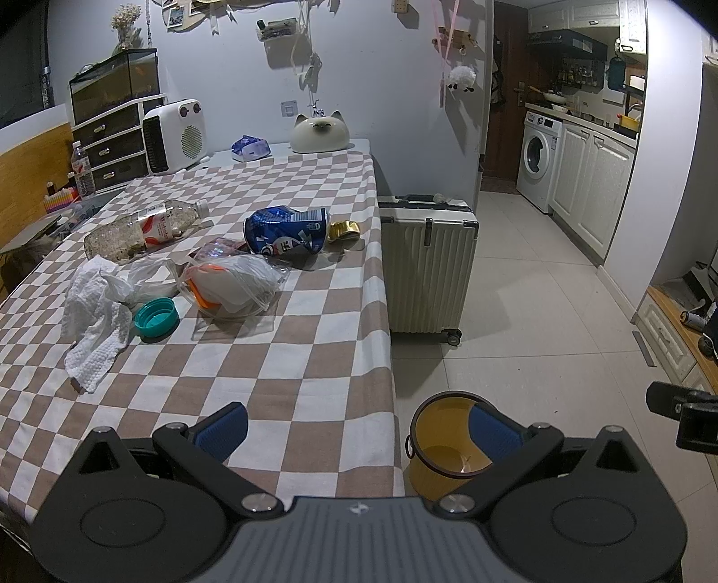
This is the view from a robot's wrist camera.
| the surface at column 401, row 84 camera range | 34.7 inches |
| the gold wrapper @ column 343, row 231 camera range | 16.4 inches |
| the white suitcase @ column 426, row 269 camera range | 43.8 inches |
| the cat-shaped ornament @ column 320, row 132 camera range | 32.7 inches |
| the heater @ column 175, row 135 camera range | 29.8 inches |
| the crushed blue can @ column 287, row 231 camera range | 14.7 inches |
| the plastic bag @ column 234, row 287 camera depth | 12.1 inches |
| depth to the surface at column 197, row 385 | 10.3 inches |
